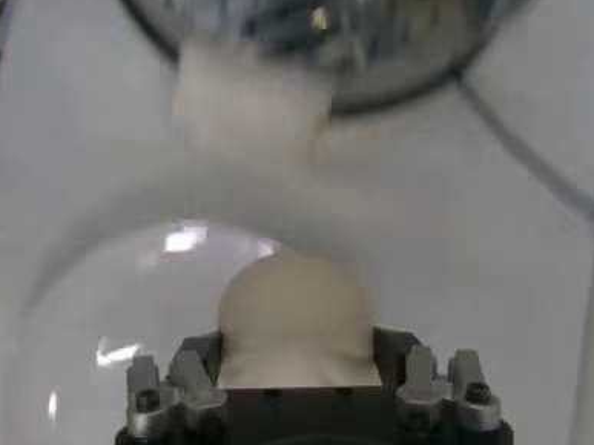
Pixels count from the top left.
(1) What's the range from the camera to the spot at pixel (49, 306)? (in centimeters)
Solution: Around 42.2 cm
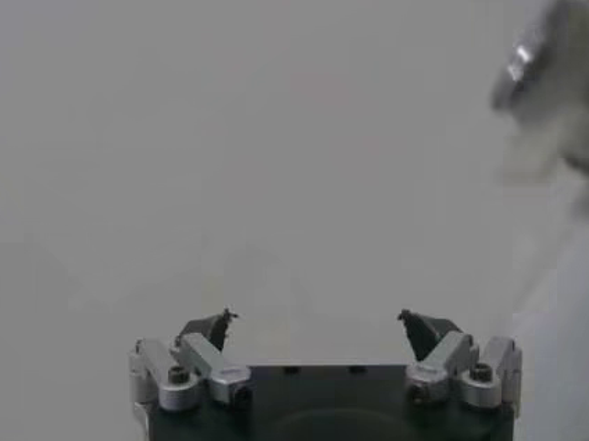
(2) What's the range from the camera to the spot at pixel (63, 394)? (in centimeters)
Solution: Around 47.4 cm
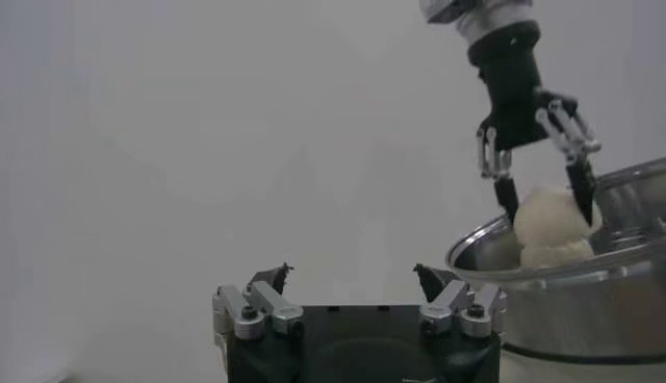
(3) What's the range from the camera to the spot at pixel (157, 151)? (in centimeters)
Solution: Around 56.5 cm
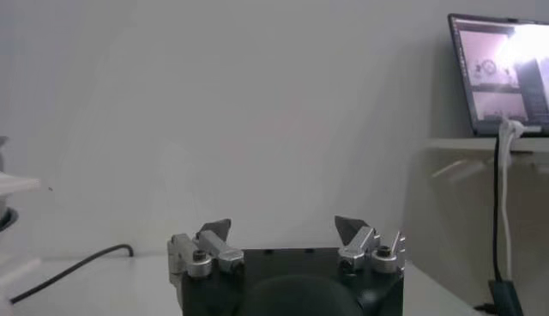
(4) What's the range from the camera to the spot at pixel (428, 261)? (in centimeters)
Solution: Around 65.8 cm
